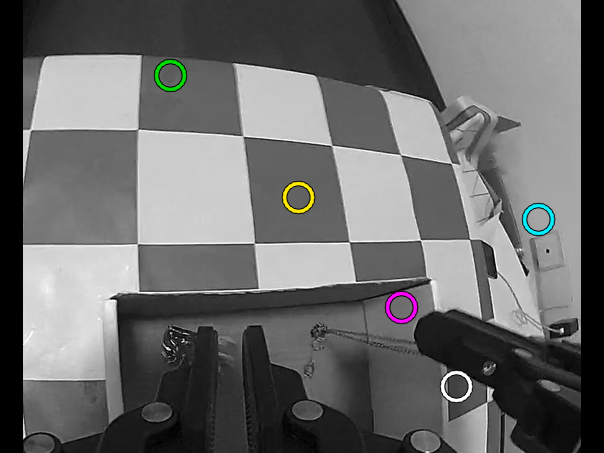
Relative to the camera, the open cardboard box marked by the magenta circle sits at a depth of 23.2 cm.
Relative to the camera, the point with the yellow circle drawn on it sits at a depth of 26.8 cm.
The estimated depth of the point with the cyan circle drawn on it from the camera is 78.2 cm.
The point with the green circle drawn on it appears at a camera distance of 25.2 cm.
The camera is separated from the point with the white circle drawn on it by 29.3 cm.
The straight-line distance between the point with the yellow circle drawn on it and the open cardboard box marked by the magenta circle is 10.3 cm.
